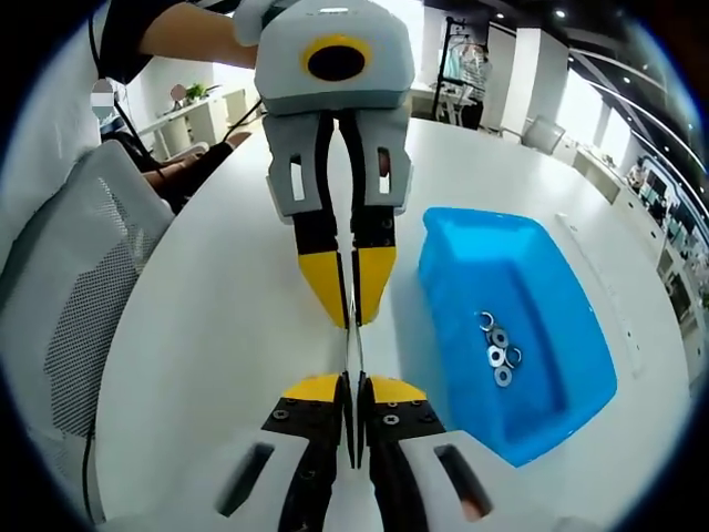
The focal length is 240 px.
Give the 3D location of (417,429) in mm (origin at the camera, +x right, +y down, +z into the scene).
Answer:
(20, 51, 62)

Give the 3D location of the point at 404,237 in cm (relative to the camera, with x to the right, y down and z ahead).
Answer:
(4.6, -3.1, 21.5)

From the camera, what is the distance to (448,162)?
13.65 inches

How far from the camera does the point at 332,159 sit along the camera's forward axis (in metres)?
0.325

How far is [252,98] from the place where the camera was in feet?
9.663

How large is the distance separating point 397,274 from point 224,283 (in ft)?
0.468

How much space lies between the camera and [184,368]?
12.2 centimetres

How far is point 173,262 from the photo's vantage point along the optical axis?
184 millimetres

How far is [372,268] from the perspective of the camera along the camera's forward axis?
12.4 cm

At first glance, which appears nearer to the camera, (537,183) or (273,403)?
(273,403)

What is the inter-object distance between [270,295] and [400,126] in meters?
0.144

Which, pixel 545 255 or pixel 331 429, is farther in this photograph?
pixel 545 255

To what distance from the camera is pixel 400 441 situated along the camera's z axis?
0.055m

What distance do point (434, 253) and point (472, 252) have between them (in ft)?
0.191

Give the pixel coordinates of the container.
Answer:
[553, 366]

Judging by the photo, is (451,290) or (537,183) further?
(537,183)

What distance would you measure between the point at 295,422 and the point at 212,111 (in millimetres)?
3519

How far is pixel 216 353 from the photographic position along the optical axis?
13.4 cm
